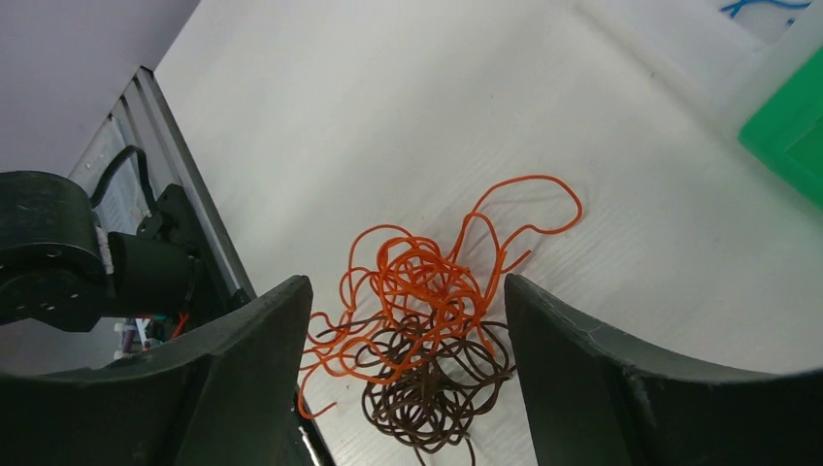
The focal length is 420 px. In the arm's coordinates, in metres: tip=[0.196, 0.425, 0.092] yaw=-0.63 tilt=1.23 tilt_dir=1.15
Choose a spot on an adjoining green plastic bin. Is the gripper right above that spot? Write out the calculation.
Adjoining green plastic bin: at (781, 135)
Where the gripper would land: (482, 303)
Error right in the image: about 0.122 m
Error up in the image: about 0.045 m
Image right, in the arm's axes = (cos(yaw), sin(yaw)) = (cos(-0.63), sin(-0.63)) = (0.808, -0.589)
Image up, in the arm's axes = (-sin(yaw), cos(yaw)) = (0.589, 0.808)
Move = error right * image right + error up * image up = 0.122 * (0.808, -0.589) + 0.045 * (0.589, 0.808) = (0.125, -0.035) m
Target = tip + move = (0.196, 0.425) + (0.125, -0.035) = (0.321, 0.390) m
Length of the move = sqrt(0.125^2 + (-0.035)^2) = 0.130 m
Lined up (within 0.02 m)? 0.130 >= 0.02, so no
